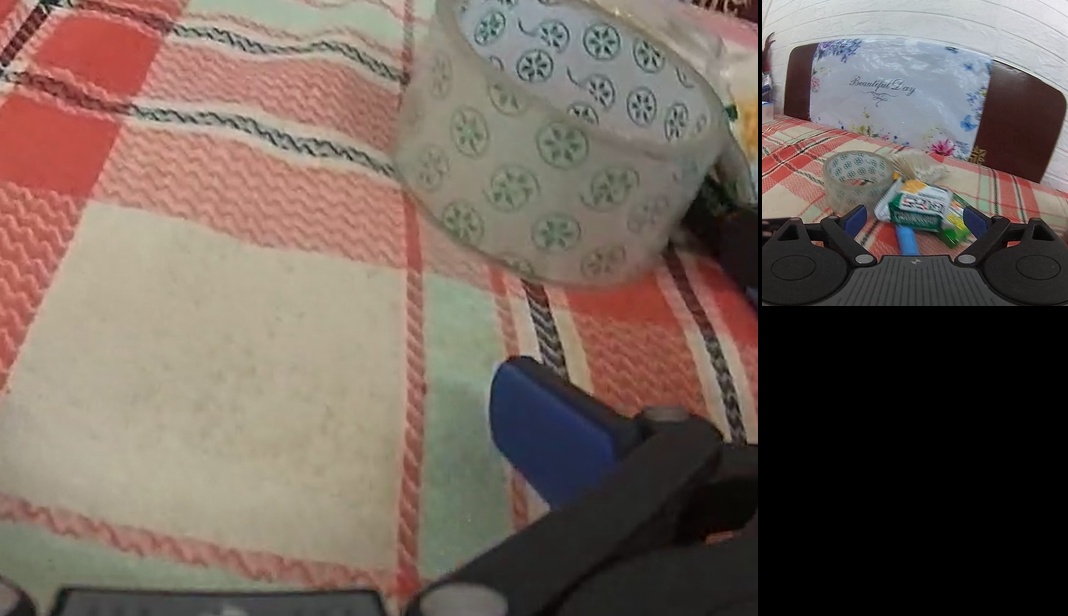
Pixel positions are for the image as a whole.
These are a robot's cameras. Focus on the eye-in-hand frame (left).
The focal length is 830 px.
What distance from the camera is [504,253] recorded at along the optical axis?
0.683ft

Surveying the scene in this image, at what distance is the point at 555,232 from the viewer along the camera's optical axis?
0.202 m

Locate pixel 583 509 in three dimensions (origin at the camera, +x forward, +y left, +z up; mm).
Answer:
(81, -21, -21)

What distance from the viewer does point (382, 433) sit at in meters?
0.162

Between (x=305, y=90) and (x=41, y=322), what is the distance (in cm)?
11.4

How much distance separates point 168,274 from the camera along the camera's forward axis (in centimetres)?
17.4

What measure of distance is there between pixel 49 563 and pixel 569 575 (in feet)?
0.285

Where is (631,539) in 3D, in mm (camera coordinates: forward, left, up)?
(77, -25, -23)

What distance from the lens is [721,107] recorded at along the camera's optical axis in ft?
0.693

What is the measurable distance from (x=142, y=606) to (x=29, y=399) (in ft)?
0.298

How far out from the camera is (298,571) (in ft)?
0.445

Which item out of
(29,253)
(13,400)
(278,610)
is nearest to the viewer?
(278,610)

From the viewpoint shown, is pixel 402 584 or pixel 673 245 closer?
pixel 402 584

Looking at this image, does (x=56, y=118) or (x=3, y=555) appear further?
(x=56, y=118)

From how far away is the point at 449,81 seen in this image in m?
0.197

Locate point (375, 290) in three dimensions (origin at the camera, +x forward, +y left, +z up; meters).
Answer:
(0.190, 0.001, 0.004)

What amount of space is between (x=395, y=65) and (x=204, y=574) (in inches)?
7.31

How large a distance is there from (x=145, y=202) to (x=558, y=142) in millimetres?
98

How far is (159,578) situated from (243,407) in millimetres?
40

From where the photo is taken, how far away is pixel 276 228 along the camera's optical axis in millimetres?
196

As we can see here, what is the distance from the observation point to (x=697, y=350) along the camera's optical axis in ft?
0.678

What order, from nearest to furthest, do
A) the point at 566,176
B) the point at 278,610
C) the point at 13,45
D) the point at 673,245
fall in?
the point at 278,610, the point at 566,176, the point at 13,45, the point at 673,245

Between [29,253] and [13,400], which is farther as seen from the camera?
[29,253]
